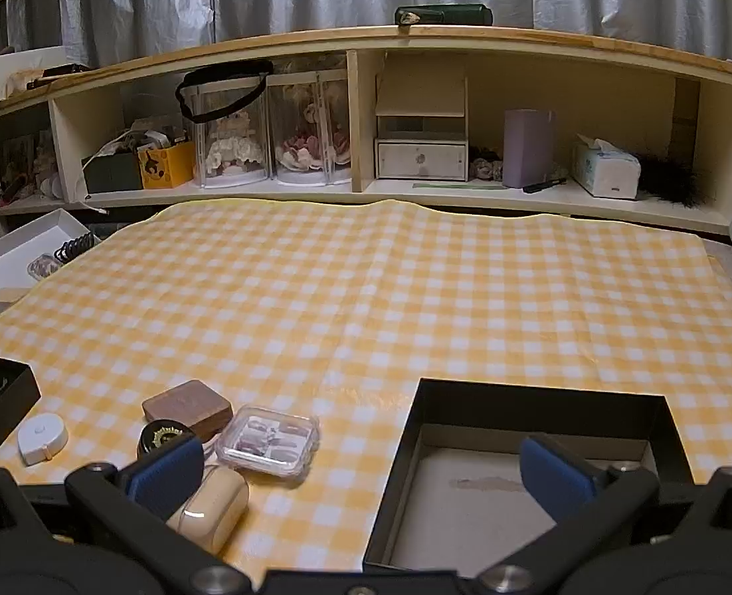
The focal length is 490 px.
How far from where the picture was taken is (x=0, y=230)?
106.4 centimetres

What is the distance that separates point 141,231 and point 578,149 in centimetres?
82.6

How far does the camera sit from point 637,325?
51.8 centimetres

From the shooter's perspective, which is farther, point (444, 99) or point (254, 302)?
point (444, 99)

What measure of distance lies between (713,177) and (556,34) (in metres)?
0.444

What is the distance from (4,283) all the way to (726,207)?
1.382 meters

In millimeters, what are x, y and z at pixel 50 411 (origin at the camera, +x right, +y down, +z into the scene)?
(-324, 113, 423)

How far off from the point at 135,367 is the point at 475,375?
14.07 inches

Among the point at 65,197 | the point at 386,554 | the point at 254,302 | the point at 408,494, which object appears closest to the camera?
the point at 386,554

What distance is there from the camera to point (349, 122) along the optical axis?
2.577 feet

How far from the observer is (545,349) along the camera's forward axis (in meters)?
0.497

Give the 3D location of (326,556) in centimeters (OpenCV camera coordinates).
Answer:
(-2.7, 17.4, 30.1)

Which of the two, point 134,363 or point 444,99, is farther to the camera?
point 444,99

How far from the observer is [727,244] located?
71.3 centimetres

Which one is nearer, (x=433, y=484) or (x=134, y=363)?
(x=433, y=484)

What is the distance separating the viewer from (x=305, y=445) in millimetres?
396

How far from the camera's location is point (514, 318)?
549 mm

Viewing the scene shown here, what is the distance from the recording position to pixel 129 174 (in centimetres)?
97.8

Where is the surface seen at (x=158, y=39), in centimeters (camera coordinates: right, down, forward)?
(-52.0, -65.2, 104.7)

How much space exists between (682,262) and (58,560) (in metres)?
0.765

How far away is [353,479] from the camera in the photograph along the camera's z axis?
368mm

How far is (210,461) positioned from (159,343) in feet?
0.659

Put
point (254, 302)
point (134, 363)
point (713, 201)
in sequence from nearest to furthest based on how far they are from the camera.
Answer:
point (134, 363)
point (254, 302)
point (713, 201)
